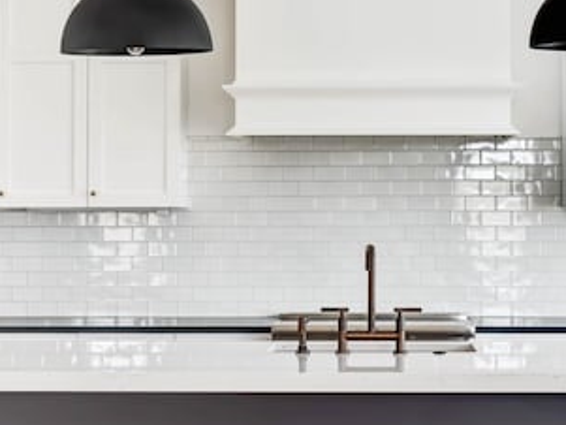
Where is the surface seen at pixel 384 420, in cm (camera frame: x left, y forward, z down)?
(-26, 298, 53)

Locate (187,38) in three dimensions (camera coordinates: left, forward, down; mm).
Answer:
(267, 3330, -487)

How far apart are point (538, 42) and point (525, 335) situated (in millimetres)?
1736

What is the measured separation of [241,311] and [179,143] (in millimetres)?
803

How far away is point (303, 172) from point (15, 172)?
4.01 ft

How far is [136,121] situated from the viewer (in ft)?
16.3

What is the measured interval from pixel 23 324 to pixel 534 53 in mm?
2467

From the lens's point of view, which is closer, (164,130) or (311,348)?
(311,348)

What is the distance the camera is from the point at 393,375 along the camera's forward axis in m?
2.69

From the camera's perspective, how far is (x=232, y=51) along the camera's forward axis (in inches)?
206

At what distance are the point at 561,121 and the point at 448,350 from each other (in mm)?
1936

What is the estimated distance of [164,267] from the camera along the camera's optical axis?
17.3 feet

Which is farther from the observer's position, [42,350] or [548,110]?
[548,110]

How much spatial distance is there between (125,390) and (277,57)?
2.37 meters

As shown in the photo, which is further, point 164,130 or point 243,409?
point 164,130

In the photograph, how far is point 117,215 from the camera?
530 centimetres

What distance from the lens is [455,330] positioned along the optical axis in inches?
162

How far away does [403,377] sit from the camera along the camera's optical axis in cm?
268

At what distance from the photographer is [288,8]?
483 centimetres

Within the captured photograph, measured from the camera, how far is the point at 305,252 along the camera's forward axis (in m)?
5.20

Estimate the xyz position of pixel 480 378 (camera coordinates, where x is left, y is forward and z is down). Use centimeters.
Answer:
(-45, 266, 38)
